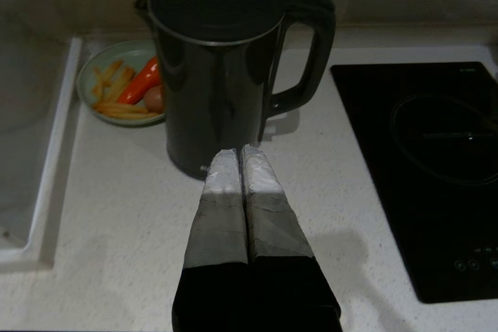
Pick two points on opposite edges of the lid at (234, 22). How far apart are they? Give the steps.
Actual span ≈ 10.6 cm
Edges: (155, 22), (280, 22)
Span in the image = 280 - 155 = 125 px
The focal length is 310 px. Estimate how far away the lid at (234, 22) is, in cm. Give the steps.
Depth = focal length * actual span / span in the image = 310 * 10.6 / 125 = 26.3 cm
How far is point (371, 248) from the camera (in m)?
0.424
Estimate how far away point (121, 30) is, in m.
0.537
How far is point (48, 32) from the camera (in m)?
0.502
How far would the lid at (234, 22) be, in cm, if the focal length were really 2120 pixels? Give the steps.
Depth = focal length * actual span / span in the image = 2120 * 10.6 / 125 = 179.8 cm
